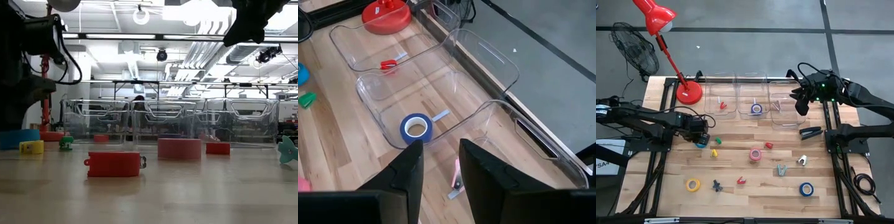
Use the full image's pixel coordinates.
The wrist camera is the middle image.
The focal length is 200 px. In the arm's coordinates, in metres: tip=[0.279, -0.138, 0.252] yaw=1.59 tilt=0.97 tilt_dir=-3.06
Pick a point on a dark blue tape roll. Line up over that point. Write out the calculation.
Dark blue tape roll: at (415, 127)
Going straight down, the gripper lands at: (445, 216)
Error right in the image ≈ -0.049 m
Error up in the image ≈ 0.156 m
Image right, in the arm's axes = (cos(yaw), sin(yaw)) = (cos(1.59), sin(1.59)) = (-0.019, 1.000)
Image up, in the arm's axes = (-sin(yaw), cos(yaw)) = (-1.000, -0.019)
Move = error right * image right + error up * image up = -0.049 * (-0.019, 1.000) + 0.156 * (-1.000, -0.019) = (-0.155, -0.052) m
Target = tip + move = (0.279, -0.138) + (-0.155, -0.052) = (0.124, -0.190) m
Length of the move = sqrt((-0.155)^2 + (-0.052)^2) = 0.163 m
Lined up before the move (within 0.02 m)? 0.163 >= 0.02, so no
